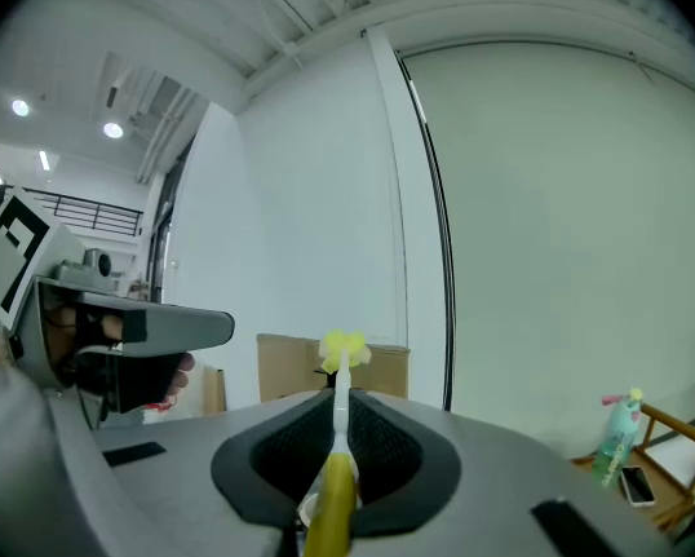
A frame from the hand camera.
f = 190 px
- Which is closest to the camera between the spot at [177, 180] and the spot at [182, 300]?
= spot at [182, 300]
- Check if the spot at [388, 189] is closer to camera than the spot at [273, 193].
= Yes
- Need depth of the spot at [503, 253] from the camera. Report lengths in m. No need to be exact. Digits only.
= 0.57
